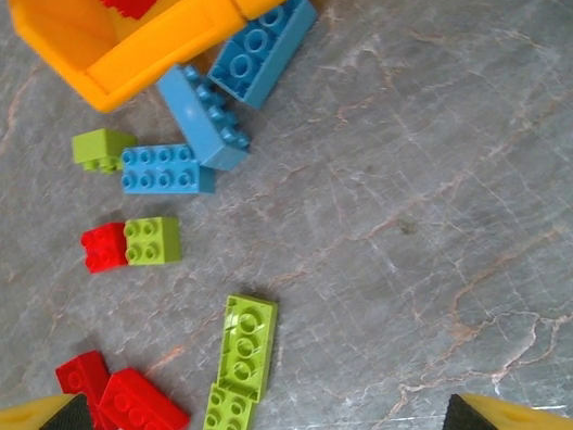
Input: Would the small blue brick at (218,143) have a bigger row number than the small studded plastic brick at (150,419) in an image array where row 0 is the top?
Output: no
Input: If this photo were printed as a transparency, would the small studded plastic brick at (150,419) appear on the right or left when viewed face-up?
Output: left
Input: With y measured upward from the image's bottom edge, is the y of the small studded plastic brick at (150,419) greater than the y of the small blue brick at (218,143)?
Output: no
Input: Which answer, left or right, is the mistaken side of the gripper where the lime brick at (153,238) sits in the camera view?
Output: right
